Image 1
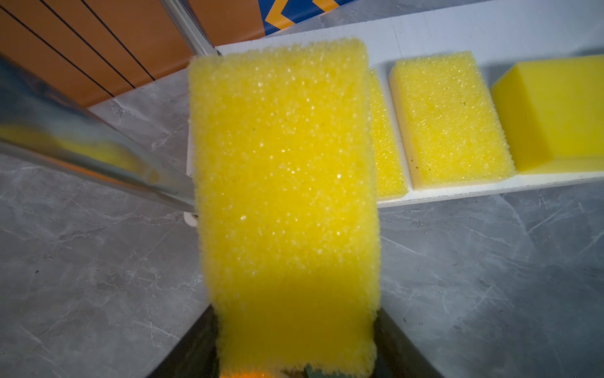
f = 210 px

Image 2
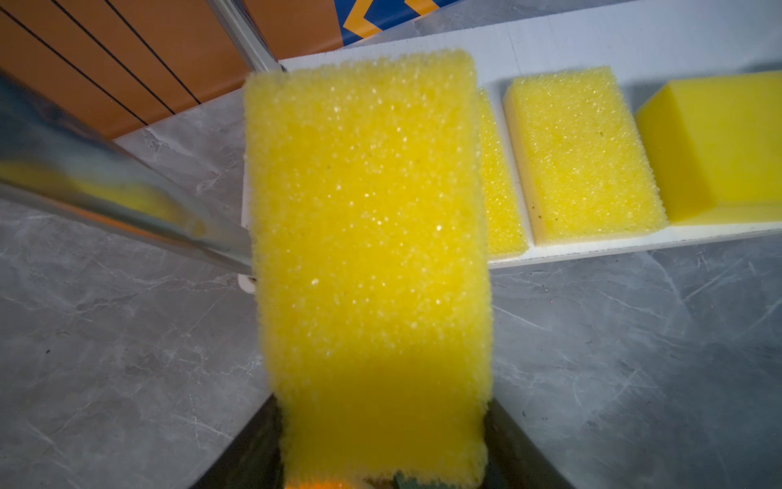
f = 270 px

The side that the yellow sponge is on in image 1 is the right.
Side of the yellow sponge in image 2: right.
